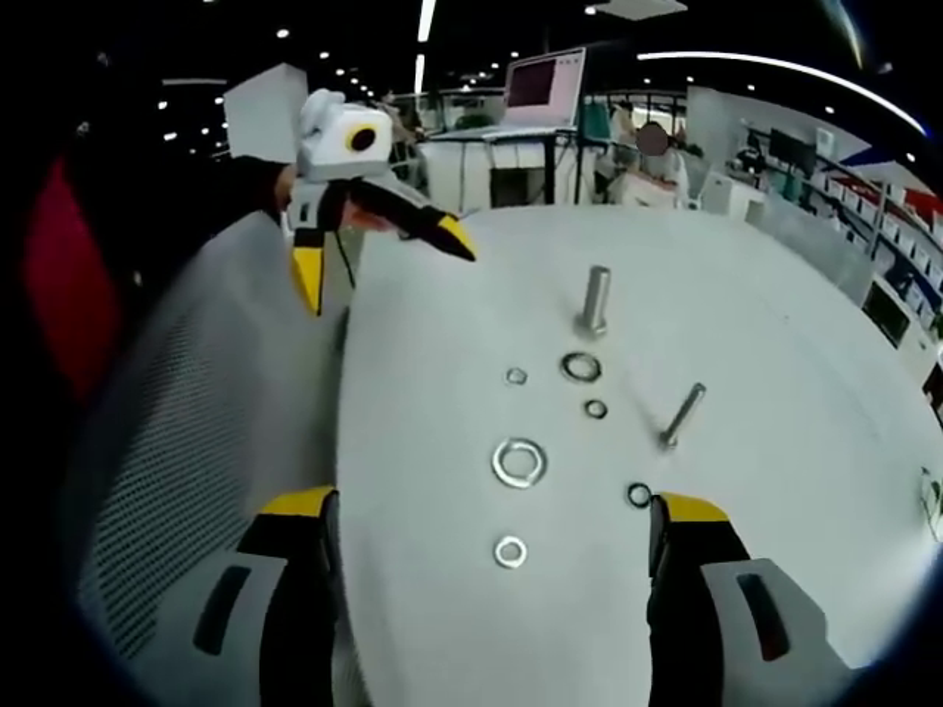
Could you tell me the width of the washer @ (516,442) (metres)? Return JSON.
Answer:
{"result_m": 0.034}
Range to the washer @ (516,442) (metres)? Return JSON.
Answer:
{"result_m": 0.205}
